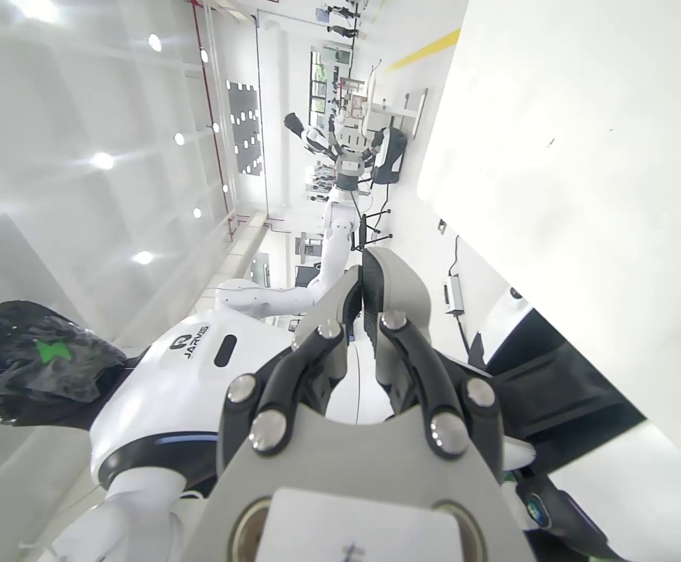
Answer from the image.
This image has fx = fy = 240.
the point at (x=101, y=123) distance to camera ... 13 ft
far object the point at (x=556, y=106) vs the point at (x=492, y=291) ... the point at (x=492, y=291)
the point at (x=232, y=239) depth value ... 23 ft
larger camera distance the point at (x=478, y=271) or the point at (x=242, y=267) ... the point at (x=242, y=267)
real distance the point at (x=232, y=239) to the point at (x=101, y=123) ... 12 ft
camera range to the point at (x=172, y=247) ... 18 ft
